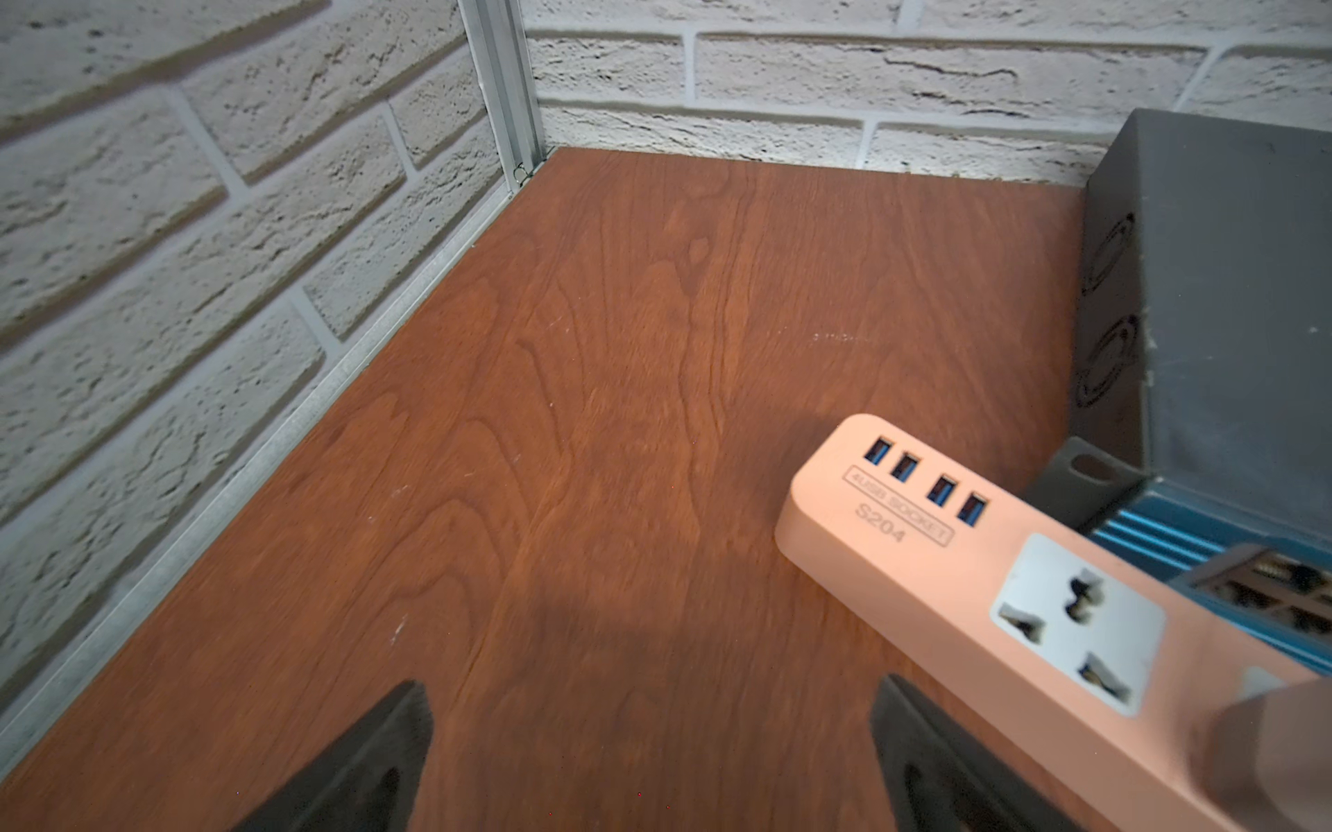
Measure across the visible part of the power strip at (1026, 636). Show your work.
True span ≈ 5.6 cm
Edges: (980, 716), (1085, 538)
Span in pixels = √((1085 − 980)² + (716 − 538)²) = 207 px
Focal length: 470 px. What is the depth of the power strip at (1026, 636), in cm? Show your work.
Depth = focal length × true span ÷ span in pixels = 470 × 5.6 ÷ 207 = 12.7 cm
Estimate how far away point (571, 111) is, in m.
0.41
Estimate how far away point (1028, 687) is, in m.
0.12
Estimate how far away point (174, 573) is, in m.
0.23
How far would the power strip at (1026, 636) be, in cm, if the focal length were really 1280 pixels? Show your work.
Depth = focal length × true span ÷ span in pixels = 1280 × 5.6 ÷ 207 = 34.6 cm
